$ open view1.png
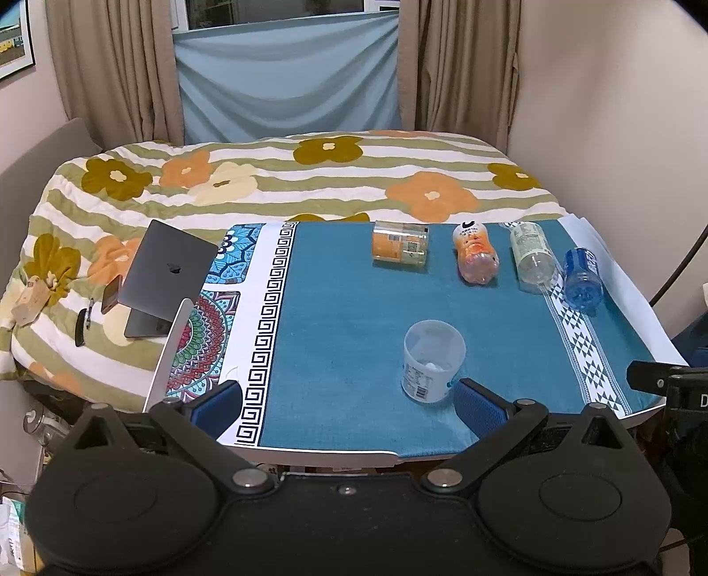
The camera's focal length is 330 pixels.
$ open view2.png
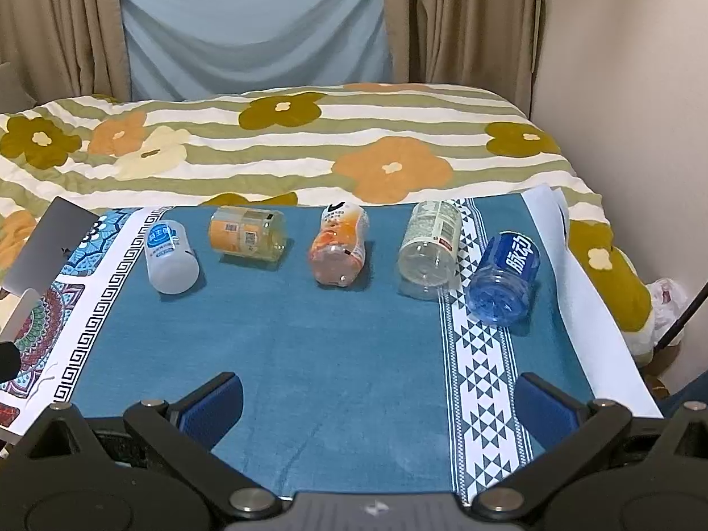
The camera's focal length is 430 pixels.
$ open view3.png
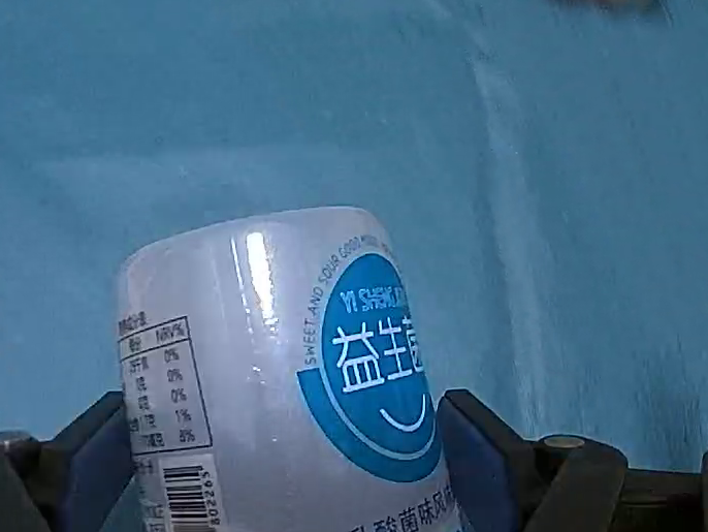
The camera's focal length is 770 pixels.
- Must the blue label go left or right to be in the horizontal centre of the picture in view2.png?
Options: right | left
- left
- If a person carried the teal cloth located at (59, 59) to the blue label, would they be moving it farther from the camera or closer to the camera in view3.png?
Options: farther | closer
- closer
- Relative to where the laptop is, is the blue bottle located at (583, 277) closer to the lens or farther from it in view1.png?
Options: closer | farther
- closer
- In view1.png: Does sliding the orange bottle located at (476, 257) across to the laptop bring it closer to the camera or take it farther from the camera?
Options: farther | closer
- farther
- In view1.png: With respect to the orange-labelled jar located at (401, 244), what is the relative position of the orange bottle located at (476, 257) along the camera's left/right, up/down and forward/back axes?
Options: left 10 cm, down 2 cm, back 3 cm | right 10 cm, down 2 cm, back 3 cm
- right 10 cm, down 2 cm, back 3 cm
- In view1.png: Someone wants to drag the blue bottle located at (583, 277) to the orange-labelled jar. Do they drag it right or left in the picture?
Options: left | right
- left
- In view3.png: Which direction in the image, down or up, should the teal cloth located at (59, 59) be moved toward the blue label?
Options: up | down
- down
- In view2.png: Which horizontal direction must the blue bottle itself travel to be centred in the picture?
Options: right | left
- left
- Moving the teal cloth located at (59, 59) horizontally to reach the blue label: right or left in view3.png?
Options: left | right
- right
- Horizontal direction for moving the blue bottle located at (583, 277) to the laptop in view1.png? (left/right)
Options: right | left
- left
